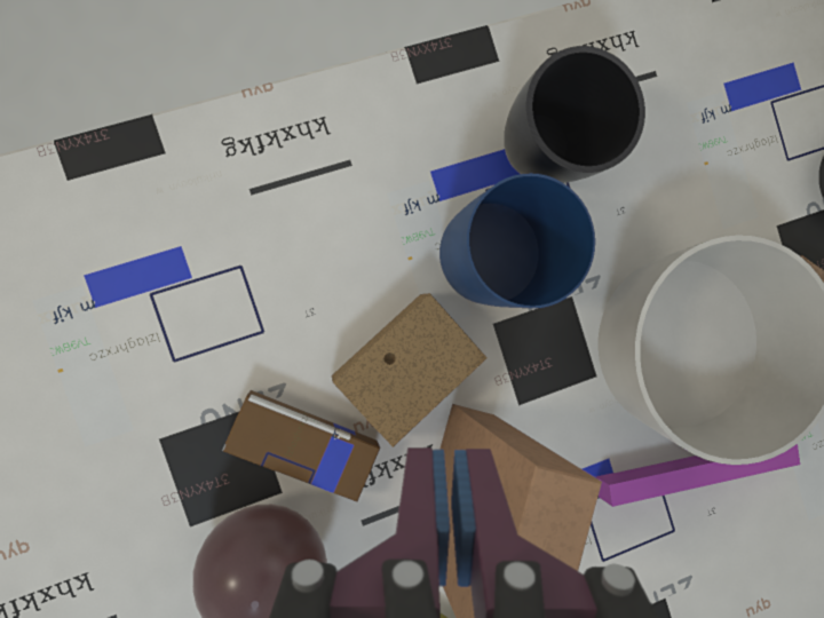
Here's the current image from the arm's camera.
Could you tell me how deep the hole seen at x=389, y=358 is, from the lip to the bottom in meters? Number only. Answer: 0.005
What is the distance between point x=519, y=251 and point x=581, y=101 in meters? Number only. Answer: 0.091
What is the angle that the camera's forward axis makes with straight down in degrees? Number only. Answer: 9
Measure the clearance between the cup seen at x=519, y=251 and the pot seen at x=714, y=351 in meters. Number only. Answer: 0.042
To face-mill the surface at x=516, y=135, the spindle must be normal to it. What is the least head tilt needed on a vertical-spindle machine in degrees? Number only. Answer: 86
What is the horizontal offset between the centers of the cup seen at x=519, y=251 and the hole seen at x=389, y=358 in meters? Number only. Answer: 0.087
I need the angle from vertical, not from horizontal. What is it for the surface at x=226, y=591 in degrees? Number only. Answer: 65
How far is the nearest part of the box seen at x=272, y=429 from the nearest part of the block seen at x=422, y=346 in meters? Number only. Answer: 0.006
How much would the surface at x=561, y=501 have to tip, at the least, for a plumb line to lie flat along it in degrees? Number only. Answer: 90
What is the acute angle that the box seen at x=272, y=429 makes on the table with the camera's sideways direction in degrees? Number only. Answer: 23
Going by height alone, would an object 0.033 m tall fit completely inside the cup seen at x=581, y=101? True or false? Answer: true
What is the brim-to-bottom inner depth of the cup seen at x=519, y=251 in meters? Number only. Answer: 0.069
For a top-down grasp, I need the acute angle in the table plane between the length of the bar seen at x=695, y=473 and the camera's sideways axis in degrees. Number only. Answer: 9
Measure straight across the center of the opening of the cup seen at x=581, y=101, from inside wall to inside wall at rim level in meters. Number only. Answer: 0.056
